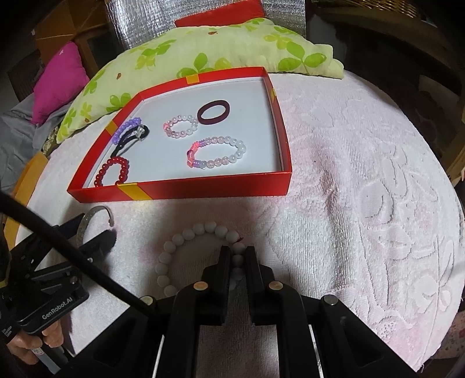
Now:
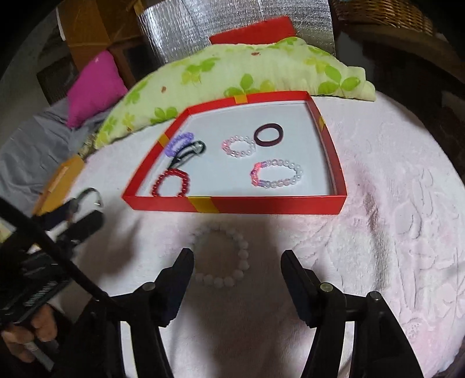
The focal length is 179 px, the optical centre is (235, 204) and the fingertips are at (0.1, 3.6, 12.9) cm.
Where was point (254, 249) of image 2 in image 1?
[186, 240]
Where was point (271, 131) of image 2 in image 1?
[217, 108]
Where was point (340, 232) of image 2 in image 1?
[287, 217]
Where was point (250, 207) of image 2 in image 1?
[179, 191]
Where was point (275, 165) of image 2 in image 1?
[215, 143]
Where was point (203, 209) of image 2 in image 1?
[138, 196]
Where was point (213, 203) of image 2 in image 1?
[141, 189]
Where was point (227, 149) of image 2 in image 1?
[168, 131]
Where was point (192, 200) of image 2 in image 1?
[123, 188]
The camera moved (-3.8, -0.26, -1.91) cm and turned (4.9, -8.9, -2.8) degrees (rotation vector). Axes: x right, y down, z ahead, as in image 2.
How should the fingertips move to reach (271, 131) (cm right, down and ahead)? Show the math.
Match in image 1: (217, 108)
Lens distortion: too large to triangulate
Depth: about 25.4 cm
Right of the camera: about 5.5 cm
Down from the camera: about -11.2 cm
From the fingertips = (right, down, depth) - fingertips = (5.5, -11.2, 25.4) - (0.1, 3.6, 12.9) = (5.4, -14.8, 12.5) cm
If I closed now, would that point be between the fingertips? no
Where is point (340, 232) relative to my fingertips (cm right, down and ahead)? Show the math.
Match in image 1: (287, 217)
Lens distortion: too large to triangulate
Depth: about 14.8 cm
Right of the camera: about 9.9 cm
Down from the camera: about 2.6 cm
From the fingertips = (right, down, depth) - fingertips = (9.9, 2.6, 14.8) - (0.1, 3.6, 12.9) = (9.8, -1.0, 1.9) cm
If I closed now, would that point be between the fingertips? no
